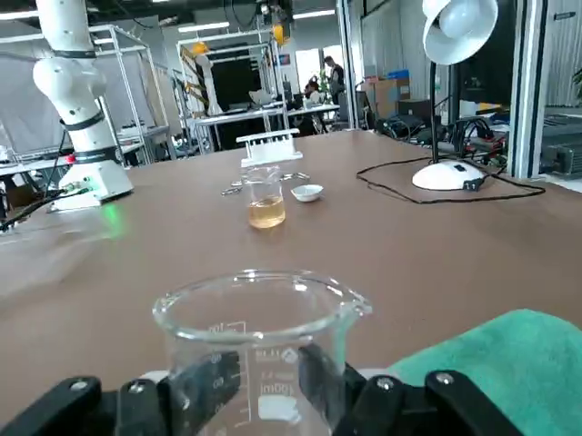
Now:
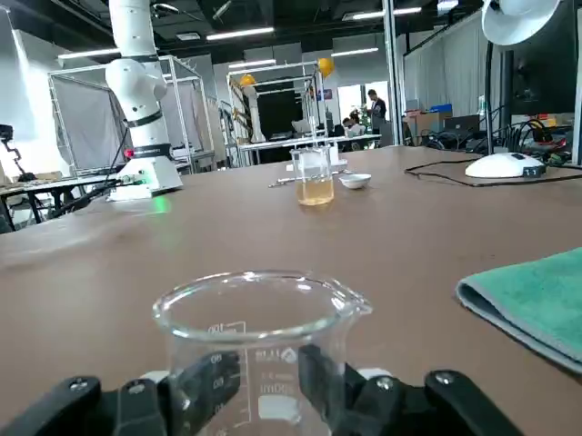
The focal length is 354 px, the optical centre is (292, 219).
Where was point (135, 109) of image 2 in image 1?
[72, 112]
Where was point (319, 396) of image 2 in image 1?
moved
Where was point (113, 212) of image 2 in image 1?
[59, 227]
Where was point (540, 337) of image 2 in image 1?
out of view
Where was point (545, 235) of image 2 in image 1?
[472, 284]
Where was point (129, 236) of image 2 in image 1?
[76, 275]
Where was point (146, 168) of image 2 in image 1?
[92, 174]
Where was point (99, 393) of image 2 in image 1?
on the gripper
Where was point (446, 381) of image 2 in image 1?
on the gripper
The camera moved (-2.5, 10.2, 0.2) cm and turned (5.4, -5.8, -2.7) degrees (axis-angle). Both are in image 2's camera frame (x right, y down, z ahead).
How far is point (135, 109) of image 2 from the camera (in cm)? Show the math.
In image 1: (72, 112)
Lens distortion: small
With the camera's turn undone = (72, 112) rotated by (-5.4, 5.8, 2.7) degrees = (127, 144)
Parallax in y = 144 - 109 = 35 px
Pixels from centre = 144 - 219 = -75 px
Depth = (focal length * move down - pixels from centre * move ahead) / parallax = (354 * 10.2 - (-75) * 0.2) / 35 = (3610.8 - (-15)) / 35 = 3625.8 / 35 = 103.6 cm
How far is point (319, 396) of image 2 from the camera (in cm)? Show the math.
In image 1: it moved, so can't triangulate
Depth: about 11.1 cm
